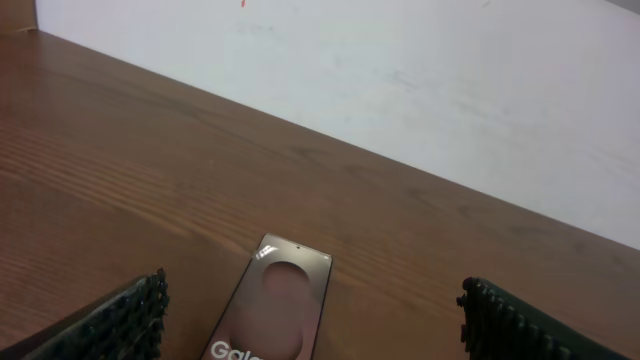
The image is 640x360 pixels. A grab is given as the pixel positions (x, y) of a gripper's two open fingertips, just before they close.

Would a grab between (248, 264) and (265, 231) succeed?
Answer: No

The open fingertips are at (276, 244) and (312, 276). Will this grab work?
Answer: No

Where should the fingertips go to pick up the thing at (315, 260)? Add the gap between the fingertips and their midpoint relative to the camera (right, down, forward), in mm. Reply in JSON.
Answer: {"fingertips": [[254, 242], [334, 275]], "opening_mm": 88, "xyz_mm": [-29, 80, 331]}

